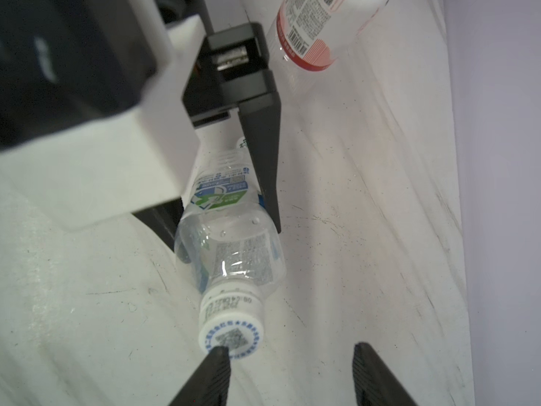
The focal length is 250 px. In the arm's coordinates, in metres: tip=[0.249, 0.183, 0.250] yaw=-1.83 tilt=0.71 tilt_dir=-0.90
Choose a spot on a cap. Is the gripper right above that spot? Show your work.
Cap: at (232, 329)
Going straight down, the gripper lands at: (269, 337)
Gap right in the picture ≈ -0.017 m
Gap up in the picture ≈ 0.005 m
Picture right, in the arm's axes = (cos(yaw), sin(yaw)) = (cos(-1.83), sin(-1.83)) = (-0.256, -0.967)
Picture up, in the arm's axes = (-sin(yaw), cos(yaw)) = (0.967, -0.256)
Move = gap right * picture right + gap up * picture up = -0.017 * (-0.256, -0.967) + 0.005 * (0.967, -0.256) = (0.009, 0.015) m
Goal = tip + move = (0.249, 0.183) + (0.009, 0.015) = (0.258, 0.198) m
Distance to move = sqrt(0.009^2 + 0.015^2) = 0.017 m
Lined up (within 0.02 m)? 0.017 < 0.02, so yes
